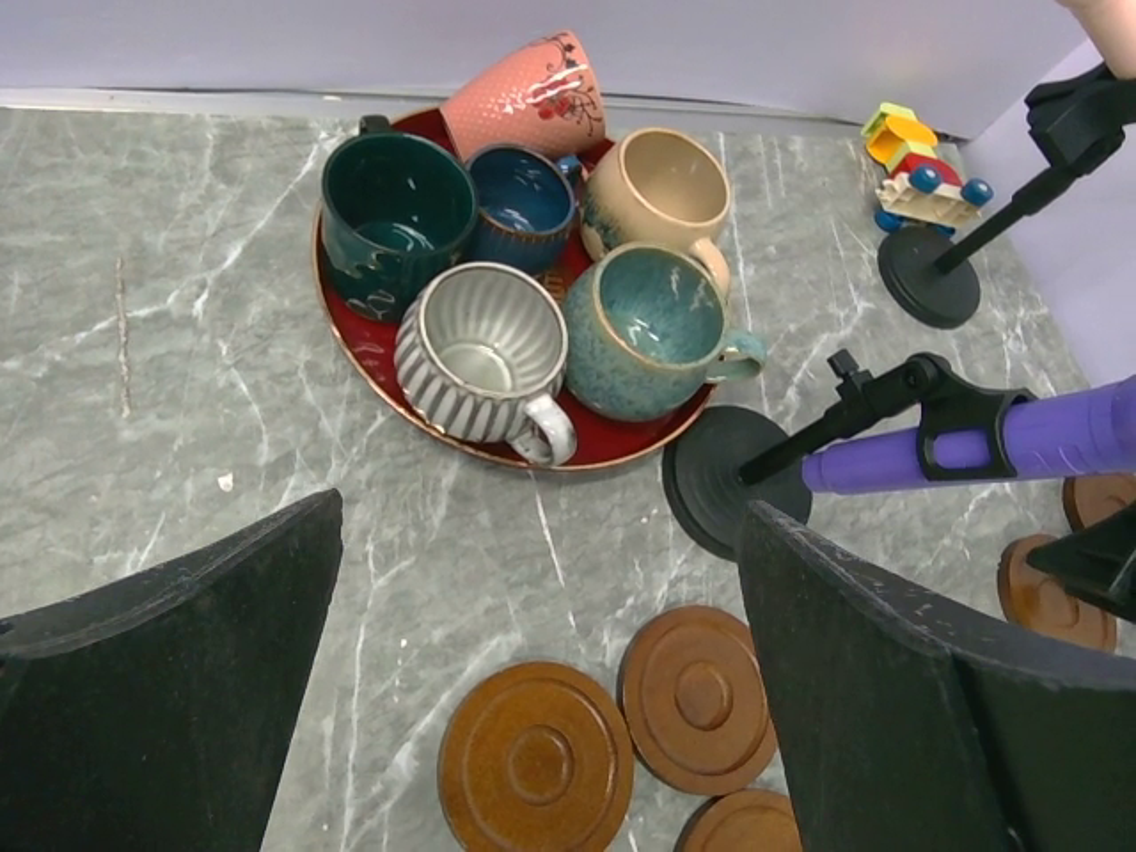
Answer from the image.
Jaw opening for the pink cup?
It's about 6.6 cm across.
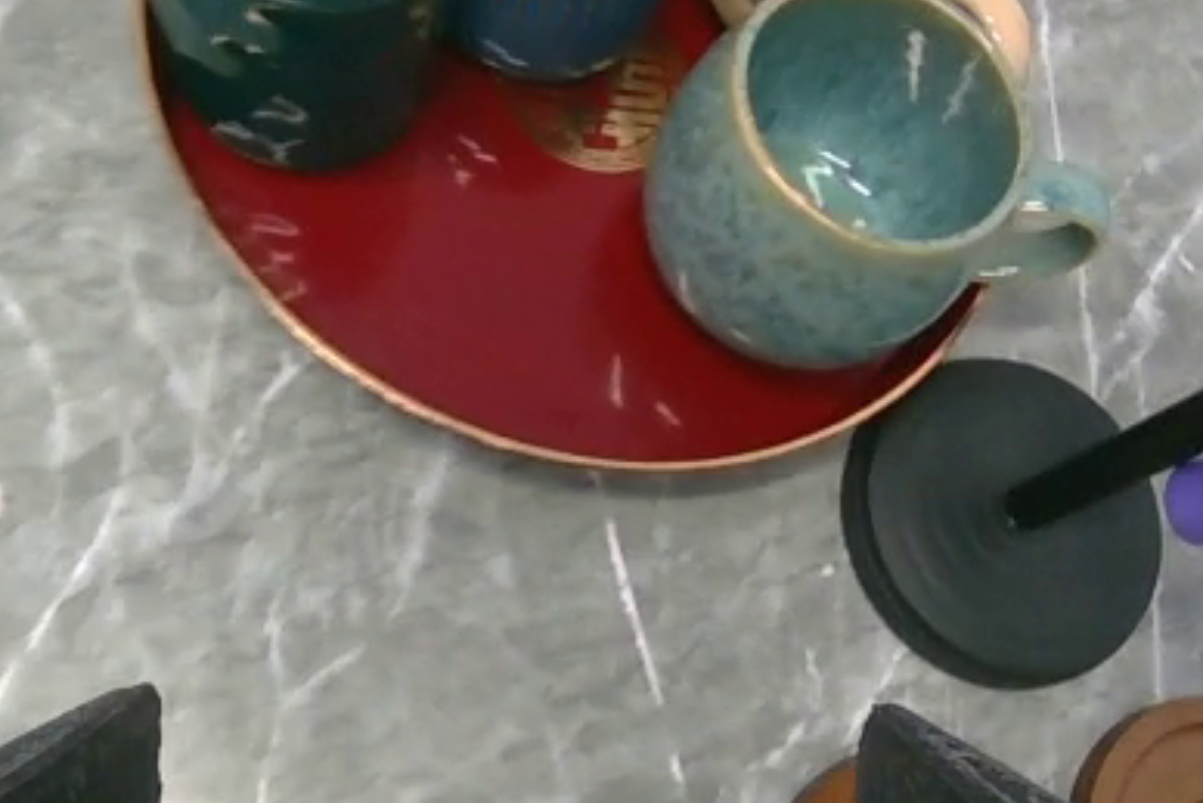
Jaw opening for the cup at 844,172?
It's about 11.4 cm across.
